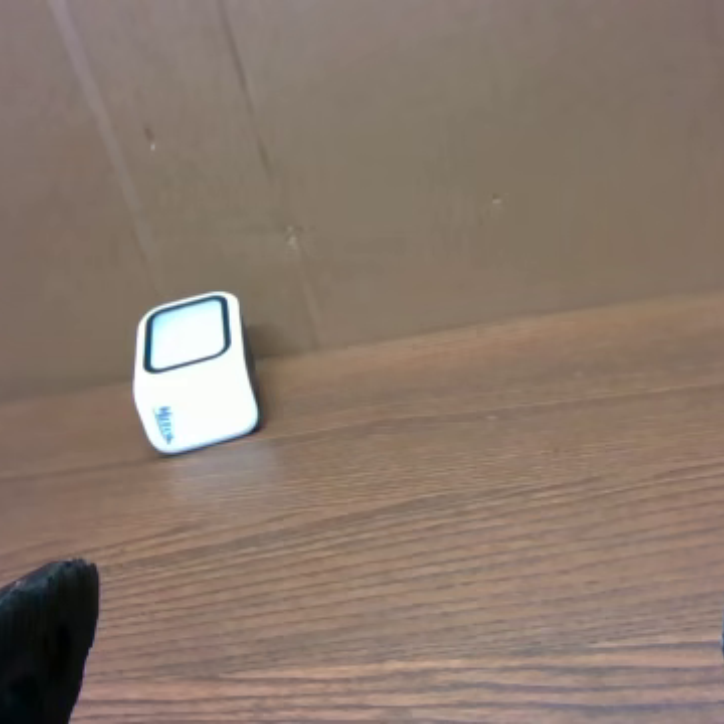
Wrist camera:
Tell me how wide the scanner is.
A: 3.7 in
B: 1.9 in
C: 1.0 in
A
